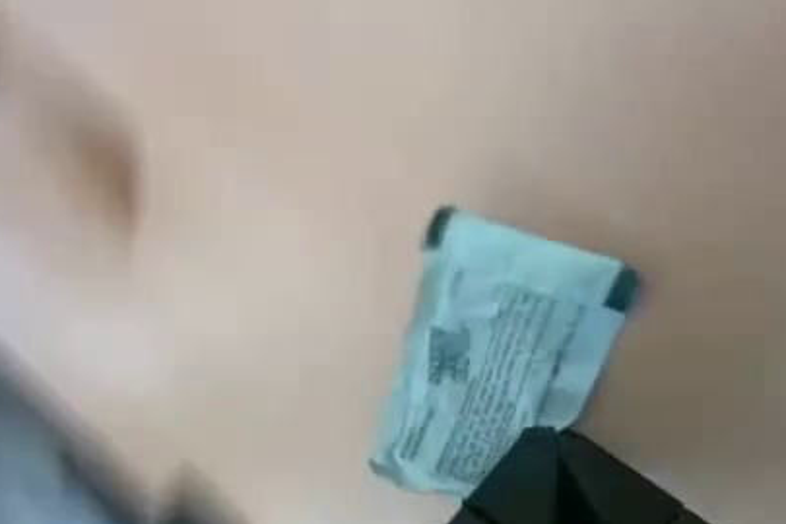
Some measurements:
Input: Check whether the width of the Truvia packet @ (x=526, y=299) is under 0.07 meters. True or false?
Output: true
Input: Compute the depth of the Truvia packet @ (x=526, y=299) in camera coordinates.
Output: 4.1 inches
